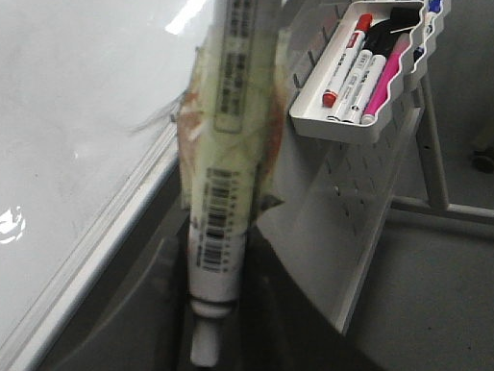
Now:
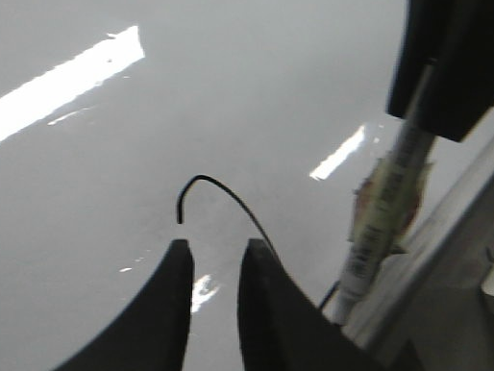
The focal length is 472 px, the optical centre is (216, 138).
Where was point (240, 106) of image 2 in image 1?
out of view
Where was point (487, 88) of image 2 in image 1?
moved
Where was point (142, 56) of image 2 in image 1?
out of view
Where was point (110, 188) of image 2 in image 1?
out of view
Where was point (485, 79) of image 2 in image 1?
moved
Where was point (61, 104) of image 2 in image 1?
out of view
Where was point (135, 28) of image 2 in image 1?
out of view
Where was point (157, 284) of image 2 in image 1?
on the gripper
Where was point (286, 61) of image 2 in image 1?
out of view
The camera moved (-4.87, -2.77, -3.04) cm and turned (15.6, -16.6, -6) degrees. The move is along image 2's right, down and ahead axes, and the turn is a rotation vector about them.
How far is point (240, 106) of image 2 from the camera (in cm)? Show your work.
Match in image 1: out of view, so can't triangulate
Depth ≈ 35.8 cm
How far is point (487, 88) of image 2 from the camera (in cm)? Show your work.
Match in image 1: it moved, so can't triangulate
Depth ≈ 17.8 cm
